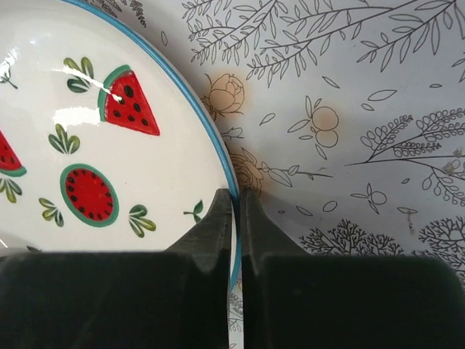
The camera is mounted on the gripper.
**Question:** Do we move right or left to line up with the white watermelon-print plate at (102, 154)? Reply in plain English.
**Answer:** The white watermelon-print plate? left.

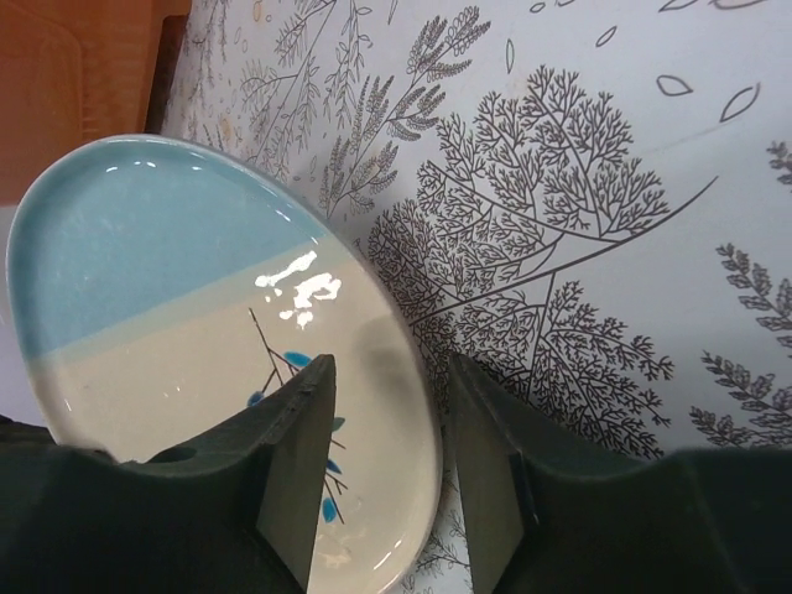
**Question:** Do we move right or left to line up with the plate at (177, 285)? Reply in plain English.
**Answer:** The plate? left.

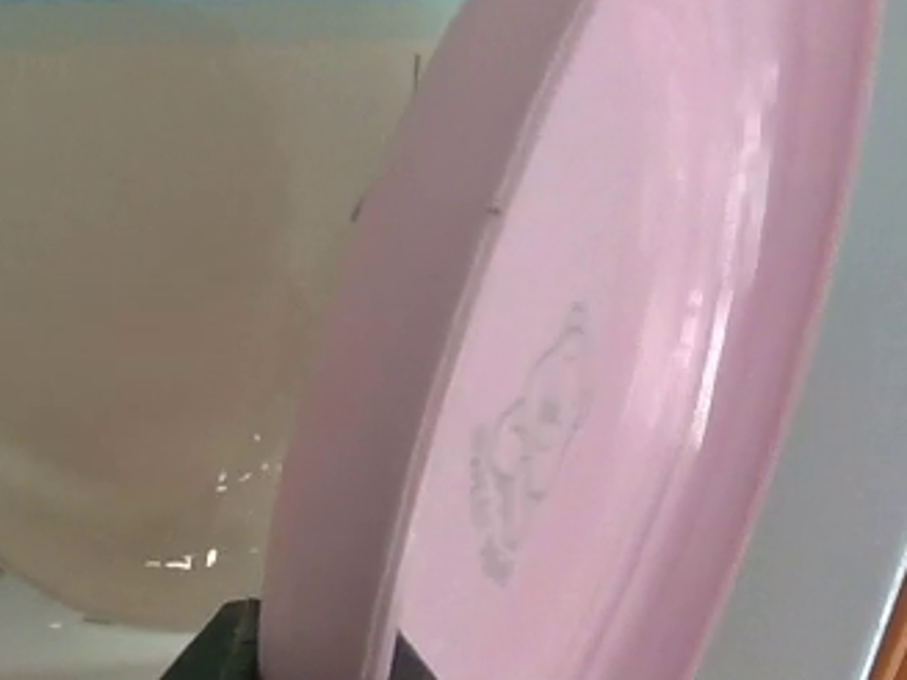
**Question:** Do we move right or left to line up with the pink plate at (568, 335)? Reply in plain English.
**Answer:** The pink plate? right.

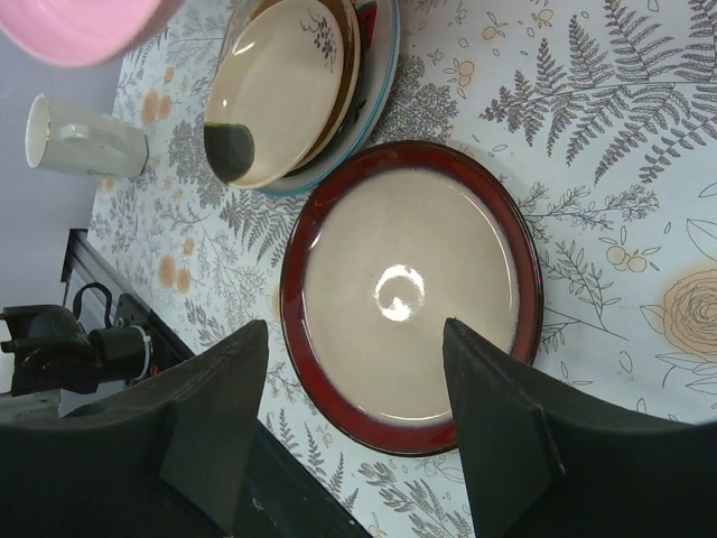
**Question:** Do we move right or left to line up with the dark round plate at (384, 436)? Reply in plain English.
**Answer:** The dark round plate? right.

